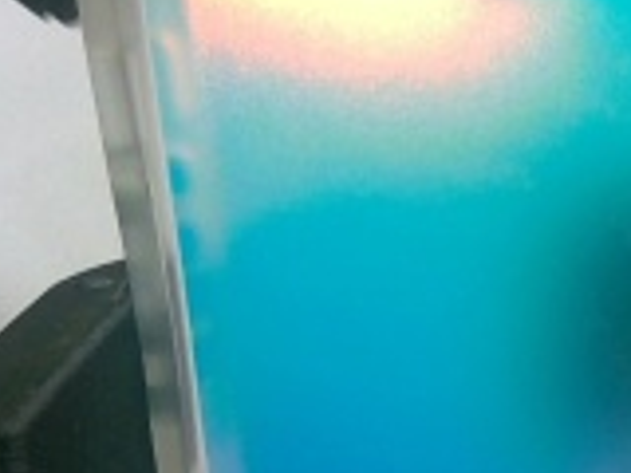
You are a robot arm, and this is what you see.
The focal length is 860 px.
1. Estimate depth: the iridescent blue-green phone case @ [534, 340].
3.0 inches
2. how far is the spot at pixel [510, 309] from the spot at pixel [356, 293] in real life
0.6 inches
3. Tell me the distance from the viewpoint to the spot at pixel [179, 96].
3.1 inches
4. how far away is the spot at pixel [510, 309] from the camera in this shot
3.0 inches
